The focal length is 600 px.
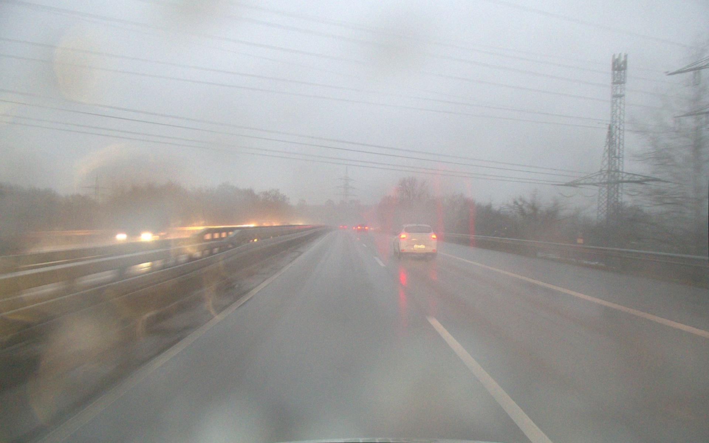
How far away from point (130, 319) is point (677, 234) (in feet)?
82.8

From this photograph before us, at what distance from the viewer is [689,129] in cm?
2565

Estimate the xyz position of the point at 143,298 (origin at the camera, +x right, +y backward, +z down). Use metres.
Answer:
(-3.70, -10.17, 1.31)

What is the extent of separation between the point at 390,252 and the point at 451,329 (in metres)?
16.4

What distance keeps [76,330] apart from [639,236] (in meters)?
25.6

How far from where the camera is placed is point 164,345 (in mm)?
7310

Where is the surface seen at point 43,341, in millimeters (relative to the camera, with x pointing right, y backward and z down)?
(-3372, -6351, 1255)

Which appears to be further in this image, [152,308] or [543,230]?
[543,230]

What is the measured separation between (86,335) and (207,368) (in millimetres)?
1854

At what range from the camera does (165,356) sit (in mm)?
6848

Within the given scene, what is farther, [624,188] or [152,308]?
[624,188]

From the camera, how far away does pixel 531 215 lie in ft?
125

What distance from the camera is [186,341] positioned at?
7.62m

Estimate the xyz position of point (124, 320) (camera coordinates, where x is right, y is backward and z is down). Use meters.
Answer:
(-3.27, -8.28, 1.37)

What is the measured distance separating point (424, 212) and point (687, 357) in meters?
18.3

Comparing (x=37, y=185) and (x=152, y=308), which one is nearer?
(x=37, y=185)

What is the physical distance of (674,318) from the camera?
9.84m

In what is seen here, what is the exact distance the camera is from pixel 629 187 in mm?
28361

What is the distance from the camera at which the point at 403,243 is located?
25.2 m

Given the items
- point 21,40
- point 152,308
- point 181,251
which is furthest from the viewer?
point 181,251

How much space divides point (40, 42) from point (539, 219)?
1399 inches

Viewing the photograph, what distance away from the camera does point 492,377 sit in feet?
20.0

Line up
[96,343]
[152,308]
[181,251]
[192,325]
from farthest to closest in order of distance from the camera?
[181,251] → [152,308] → [192,325] → [96,343]
